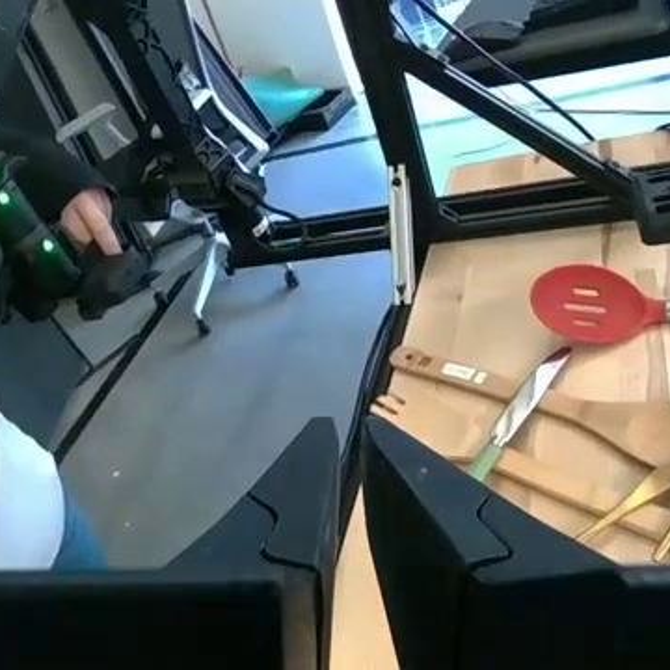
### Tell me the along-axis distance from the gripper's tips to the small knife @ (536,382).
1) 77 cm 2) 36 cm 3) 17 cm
2) 36 cm

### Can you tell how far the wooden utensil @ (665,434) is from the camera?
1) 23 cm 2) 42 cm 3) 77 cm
2) 42 cm

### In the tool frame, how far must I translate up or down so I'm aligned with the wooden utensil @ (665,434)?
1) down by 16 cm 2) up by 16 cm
1) down by 16 cm

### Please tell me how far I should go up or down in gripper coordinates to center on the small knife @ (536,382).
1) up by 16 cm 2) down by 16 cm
2) down by 16 cm

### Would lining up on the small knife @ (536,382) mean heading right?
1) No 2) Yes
2) Yes

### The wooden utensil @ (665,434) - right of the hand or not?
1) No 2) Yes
2) Yes

